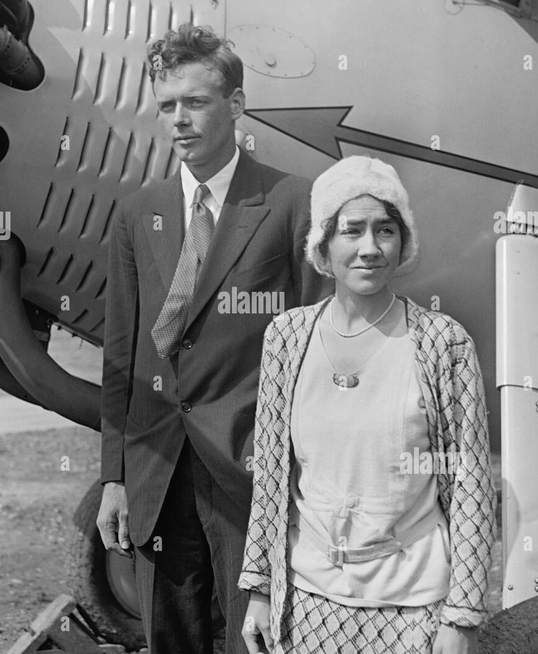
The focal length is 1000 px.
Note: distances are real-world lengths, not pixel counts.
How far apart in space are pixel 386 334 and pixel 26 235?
1.34m

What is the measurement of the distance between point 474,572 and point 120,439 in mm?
1093

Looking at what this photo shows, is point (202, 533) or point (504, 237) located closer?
point (202, 533)

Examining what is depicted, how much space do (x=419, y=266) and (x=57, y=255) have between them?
1123mm

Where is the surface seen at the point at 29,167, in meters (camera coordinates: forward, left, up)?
(2.87, 0.69, 0.46)

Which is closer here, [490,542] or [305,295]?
[490,542]

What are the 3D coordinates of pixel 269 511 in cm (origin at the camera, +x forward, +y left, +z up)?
(208, 0, -39)

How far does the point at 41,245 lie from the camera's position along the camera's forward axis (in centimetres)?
297

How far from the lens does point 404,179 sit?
306 cm

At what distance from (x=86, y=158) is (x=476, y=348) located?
1363 millimetres

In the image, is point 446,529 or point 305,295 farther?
point 305,295

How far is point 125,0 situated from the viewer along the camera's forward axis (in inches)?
114

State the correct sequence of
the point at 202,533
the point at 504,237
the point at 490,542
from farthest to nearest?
the point at 504,237, the point at 202,533, the point at 490,542

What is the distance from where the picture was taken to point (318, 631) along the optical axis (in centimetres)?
199

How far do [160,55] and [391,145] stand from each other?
0.81m

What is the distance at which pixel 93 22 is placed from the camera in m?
2.86

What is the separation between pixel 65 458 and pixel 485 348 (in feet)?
5.50

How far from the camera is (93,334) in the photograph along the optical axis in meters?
3.28

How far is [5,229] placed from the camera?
9.58 feet

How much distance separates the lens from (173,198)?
2701 millimetres

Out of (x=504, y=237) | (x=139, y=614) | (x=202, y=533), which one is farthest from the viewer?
(x=139, y=614)

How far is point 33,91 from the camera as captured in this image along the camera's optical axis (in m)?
2.82

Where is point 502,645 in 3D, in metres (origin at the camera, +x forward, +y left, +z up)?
(2.61, -0.61, -0.83)
